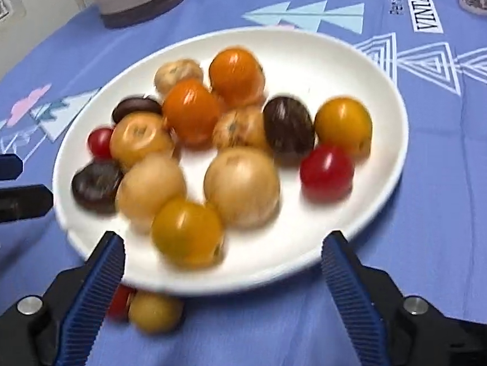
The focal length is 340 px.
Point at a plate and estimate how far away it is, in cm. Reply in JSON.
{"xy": [315, 68], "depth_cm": 28.4}
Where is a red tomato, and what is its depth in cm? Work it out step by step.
Pixel: (328, 169)
Opposite edges: (326, 145), (326, 202)
Apparent size = 202 - 145 = 57 px
Real size ~ 3.2 cm
Distance = focal length * real size / apparent size = 340 * 3.2 / 57 = 19.1 cm
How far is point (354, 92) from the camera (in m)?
0.249
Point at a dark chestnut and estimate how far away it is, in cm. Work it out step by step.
Pixel: (287, 118)
Opposite edges: (283, 96), (294, 157)
Apparent size = sqrt((294 - 283)**2 + (157 - 96)**2) = 62 px
Real size ~ 3.9 cm
Distance = focal length * real size / apparent size = 340 * 3.9 / 62 = 21.4 cm
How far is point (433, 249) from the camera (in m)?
0.162
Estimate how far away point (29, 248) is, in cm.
23.7
